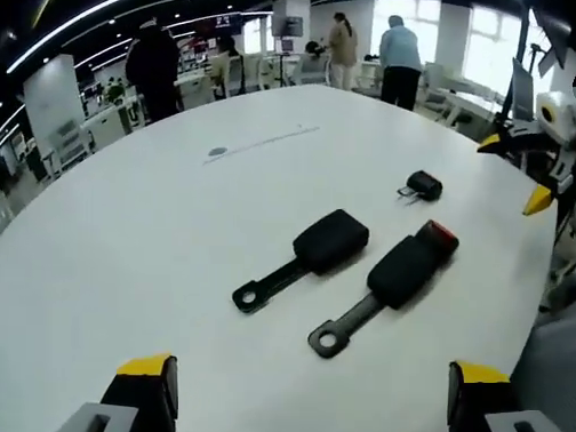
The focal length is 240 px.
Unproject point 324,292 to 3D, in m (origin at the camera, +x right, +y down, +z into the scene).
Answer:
(0.036, 0.076, 0.235)

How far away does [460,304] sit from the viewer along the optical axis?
0.206 metres

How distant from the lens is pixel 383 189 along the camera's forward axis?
36.5 cm

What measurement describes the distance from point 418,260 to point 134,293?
1.070 feet

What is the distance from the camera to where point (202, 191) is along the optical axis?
38.1 centimetres

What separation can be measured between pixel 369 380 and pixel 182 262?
0.792 ft

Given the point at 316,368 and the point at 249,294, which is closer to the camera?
the point at 316,368

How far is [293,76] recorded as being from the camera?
3.347 meters

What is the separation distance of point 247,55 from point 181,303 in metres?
3.955

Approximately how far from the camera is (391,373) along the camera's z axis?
16.5cm

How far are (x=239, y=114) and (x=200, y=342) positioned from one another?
646 mm

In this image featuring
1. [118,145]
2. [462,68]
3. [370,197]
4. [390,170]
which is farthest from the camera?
[462,68]

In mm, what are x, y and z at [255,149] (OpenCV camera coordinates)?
(-67, -137, 483)

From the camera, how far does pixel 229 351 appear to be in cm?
19.2

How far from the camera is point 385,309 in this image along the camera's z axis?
8.43 inches

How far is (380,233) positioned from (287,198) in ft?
0.458

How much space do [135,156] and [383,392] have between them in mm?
703

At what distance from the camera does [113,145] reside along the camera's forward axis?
666 millimetres

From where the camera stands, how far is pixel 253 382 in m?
0.170

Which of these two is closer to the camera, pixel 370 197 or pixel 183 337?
pixel 183 337

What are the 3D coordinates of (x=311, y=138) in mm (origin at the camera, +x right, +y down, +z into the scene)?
(48, -169, 511)

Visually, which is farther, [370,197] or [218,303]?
[370,197]

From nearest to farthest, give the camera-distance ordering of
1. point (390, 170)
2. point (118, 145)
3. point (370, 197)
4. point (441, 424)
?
point (441, 424)
point (370, 197)
point (390, 170)
point (118, 145)
